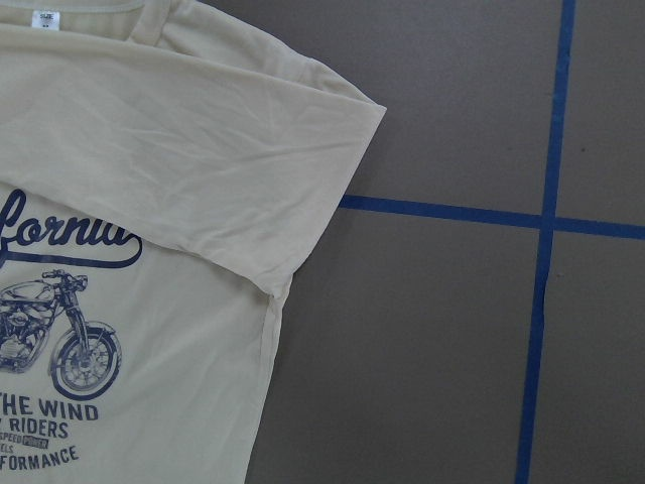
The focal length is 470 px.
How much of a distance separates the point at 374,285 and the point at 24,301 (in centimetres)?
25.5

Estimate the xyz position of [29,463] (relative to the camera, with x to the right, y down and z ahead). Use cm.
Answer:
(-21.3, 16.1, 33.5)

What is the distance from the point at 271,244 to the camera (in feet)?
1.101

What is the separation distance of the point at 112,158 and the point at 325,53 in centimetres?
17.6

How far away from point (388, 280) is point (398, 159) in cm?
9.0

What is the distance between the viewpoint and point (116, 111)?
344 mm

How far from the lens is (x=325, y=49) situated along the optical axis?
35.0cm

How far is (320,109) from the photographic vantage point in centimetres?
34.0

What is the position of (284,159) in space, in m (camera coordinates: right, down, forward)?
(-0.029, -0.059, 0.341)

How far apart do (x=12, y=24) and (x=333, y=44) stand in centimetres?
24.2

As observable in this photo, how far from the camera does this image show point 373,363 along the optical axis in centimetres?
34.3

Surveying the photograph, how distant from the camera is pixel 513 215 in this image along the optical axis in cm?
34.6

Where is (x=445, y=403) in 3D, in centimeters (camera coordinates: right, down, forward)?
(9.0, 12.0, 34.2)

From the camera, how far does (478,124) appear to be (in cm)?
34.8

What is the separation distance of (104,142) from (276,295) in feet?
0.559

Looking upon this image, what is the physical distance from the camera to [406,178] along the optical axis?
1.139 ft

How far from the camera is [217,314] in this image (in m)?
0.341

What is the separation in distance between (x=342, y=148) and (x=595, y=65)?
202mm
